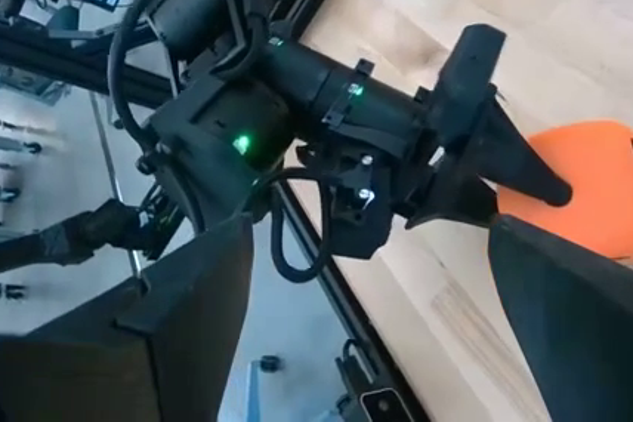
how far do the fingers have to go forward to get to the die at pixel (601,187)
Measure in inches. 6.2in
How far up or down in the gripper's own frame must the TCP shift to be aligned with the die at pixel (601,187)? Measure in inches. 2.4in down
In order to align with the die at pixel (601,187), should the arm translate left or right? right
